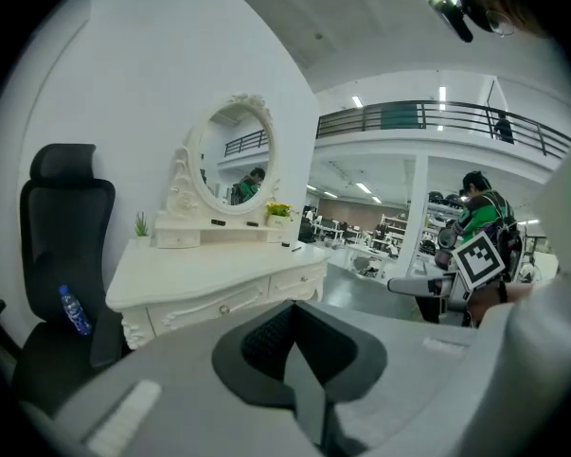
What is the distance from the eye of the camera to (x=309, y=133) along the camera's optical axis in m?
1.092

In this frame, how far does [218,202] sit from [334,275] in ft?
8.515

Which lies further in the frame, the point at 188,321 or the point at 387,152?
the point at 387,152

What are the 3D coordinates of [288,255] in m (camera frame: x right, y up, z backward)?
(0.014, -0.136, -0.692)

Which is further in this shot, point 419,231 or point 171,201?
point 419,231

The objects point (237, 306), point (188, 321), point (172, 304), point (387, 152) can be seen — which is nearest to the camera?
point (172, 304)

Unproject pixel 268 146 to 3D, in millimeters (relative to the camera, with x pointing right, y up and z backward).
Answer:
(-115, 544, -861)

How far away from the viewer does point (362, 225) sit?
4.692 m

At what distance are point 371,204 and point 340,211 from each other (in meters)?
1.200

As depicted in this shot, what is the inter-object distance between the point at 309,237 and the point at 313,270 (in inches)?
152.61

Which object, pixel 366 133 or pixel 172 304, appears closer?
pixel 172 304

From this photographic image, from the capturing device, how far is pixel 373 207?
4.572 meters

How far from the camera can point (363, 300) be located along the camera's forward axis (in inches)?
71.03

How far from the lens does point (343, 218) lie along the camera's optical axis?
4795 millimetres

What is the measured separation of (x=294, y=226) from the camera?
1205 millimetres

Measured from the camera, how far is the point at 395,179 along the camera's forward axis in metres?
3.434

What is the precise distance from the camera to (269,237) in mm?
849

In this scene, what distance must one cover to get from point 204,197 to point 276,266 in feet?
1.541

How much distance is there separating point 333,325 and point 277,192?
3.109 ft

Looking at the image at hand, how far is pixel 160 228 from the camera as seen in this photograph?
0.424m

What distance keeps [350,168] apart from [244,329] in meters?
4.675

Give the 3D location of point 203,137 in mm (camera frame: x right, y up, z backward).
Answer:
(-396, 434, -562)

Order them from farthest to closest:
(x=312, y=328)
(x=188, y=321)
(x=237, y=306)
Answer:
1. (x=237, y=306)
2. (x=188, y=321)
3. (x=312, y=328)
